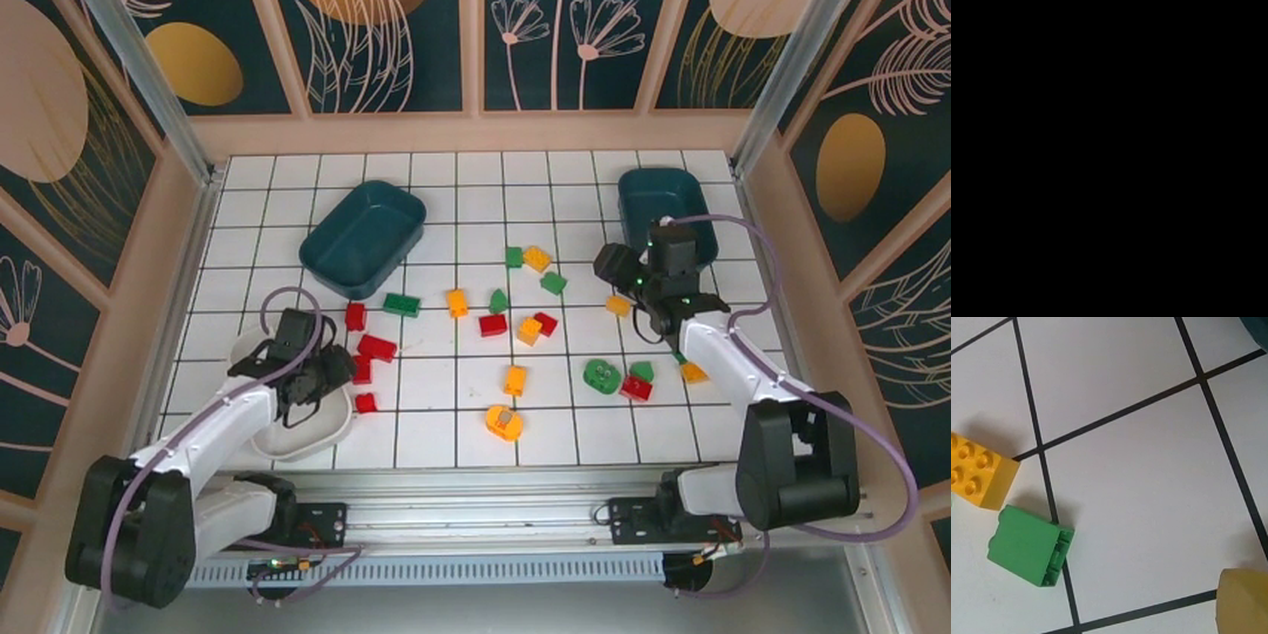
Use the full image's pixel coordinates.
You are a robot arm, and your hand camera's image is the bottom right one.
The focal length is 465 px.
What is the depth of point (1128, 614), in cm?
22.1
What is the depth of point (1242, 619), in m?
0.080
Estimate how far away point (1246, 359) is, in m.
0.227
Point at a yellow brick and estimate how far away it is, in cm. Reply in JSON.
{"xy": [973, 472], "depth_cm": 27.0}
